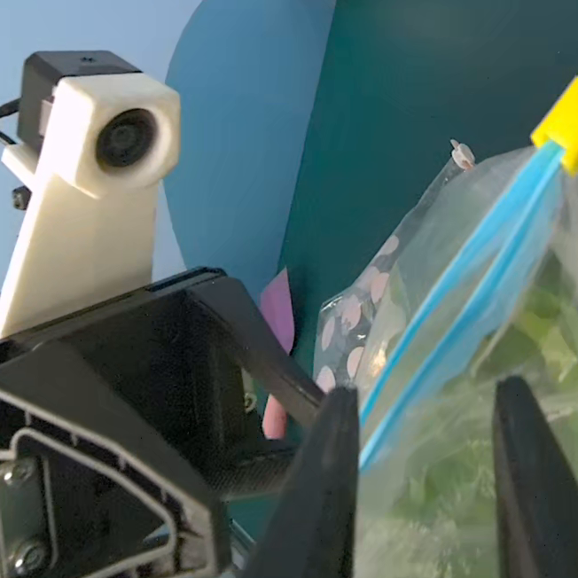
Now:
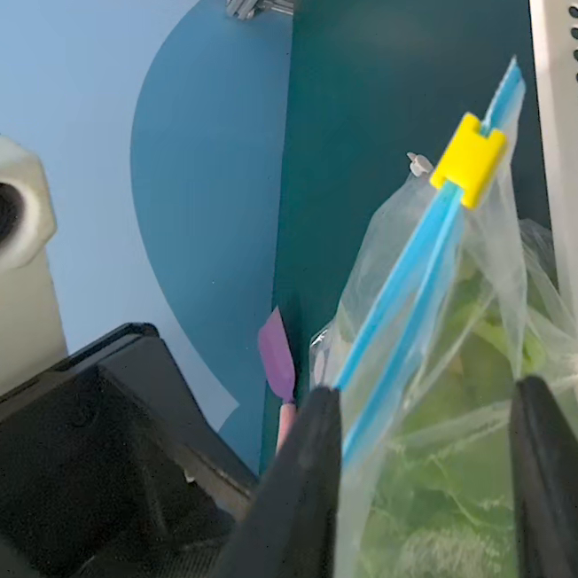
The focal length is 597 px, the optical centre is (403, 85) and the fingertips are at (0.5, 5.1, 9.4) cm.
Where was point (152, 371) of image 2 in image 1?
[234, 301]
